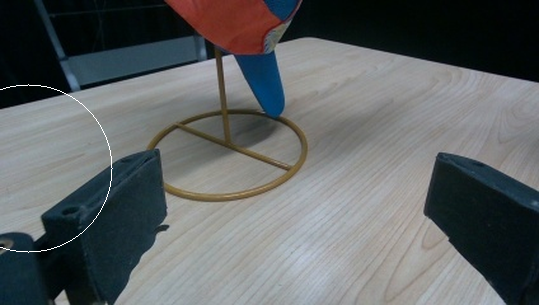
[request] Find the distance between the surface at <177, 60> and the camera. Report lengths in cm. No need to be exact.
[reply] 177 centimetres
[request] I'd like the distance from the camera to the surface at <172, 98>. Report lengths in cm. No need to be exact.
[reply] 39 centimetres
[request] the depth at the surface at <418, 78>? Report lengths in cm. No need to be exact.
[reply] 44 centimetres
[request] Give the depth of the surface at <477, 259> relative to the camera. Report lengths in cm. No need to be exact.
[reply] 7 centimetres
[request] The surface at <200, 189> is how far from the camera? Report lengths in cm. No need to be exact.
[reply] 23 centimetres
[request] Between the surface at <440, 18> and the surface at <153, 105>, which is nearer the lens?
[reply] the surface at <153, 105>
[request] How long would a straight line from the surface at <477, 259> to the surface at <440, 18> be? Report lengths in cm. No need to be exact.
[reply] 129 centimetres
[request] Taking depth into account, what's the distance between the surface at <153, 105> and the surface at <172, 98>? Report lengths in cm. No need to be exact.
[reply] 3 centimetres
